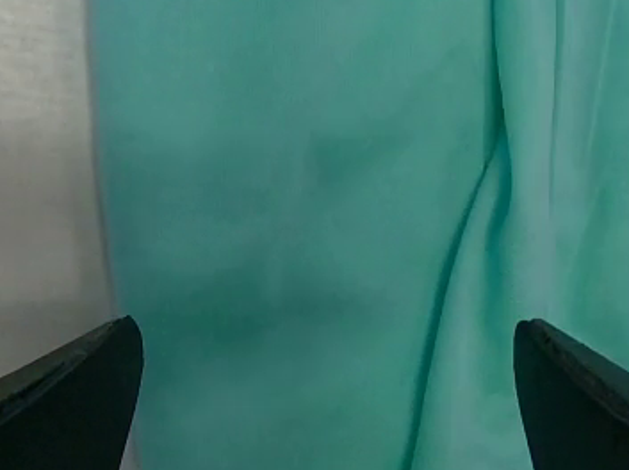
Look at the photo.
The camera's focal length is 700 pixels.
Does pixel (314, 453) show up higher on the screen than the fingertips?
no
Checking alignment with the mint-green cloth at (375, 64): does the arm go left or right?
right
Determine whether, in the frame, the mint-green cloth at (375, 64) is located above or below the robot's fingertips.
above
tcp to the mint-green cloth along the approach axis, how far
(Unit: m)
0.101
